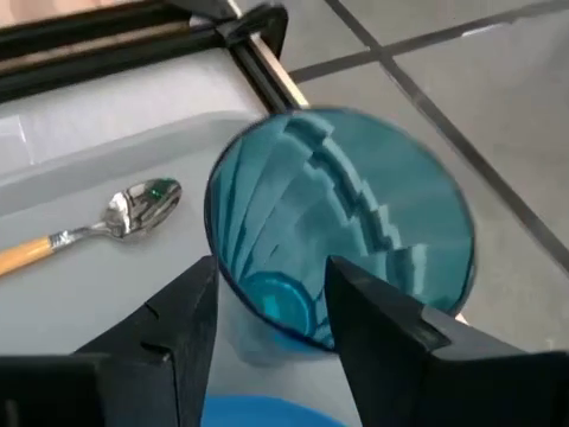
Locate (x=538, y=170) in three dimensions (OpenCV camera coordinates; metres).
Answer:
(0.953, -0.164, 1.559)

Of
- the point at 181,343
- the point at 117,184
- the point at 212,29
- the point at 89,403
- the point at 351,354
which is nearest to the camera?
the point at 89,403

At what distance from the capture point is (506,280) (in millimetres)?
1297

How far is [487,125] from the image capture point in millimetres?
1628

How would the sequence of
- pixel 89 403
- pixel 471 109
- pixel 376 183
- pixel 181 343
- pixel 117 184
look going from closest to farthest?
pixel 89 403, pixel 181 343, pixel 376 183, pixel 117 184, pixel 471 109

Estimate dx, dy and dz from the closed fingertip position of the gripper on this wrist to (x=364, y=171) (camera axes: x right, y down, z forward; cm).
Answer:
(3.2, -3.4, 4.6)

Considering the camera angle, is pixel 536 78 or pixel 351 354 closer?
pixel 351 354

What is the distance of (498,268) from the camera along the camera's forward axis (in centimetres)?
131.3

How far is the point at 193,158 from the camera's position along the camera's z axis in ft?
1.032

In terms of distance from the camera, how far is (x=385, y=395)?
75mm

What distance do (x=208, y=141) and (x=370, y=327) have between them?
0.870 feet

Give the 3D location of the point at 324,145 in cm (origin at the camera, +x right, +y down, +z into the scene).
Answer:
(1.5, -2.7, 15.4)

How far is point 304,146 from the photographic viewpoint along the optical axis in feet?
0.501

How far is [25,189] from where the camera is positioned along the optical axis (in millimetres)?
260

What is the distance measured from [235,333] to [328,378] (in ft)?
0.221

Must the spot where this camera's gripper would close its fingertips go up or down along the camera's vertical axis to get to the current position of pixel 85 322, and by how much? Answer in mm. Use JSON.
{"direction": "down", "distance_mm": 53}

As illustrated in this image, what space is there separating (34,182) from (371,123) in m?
0.239

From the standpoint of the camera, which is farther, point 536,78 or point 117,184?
point 536,78

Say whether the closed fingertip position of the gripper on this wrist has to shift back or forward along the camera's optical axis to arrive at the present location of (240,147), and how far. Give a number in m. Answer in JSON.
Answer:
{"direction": "forward", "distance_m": 0.027}

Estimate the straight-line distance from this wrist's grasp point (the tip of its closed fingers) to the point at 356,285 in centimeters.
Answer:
2.9

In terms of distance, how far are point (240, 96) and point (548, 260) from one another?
138.4 centimetres

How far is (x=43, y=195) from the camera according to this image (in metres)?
0.267

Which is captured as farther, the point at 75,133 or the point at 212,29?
the point at 212,29

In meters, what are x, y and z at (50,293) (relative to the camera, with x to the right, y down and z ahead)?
(-0.156, 0.054, 0.243)

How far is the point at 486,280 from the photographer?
128.1 cm

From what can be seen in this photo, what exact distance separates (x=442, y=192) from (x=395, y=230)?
21 millimetres

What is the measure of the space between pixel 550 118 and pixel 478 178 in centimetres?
53.1
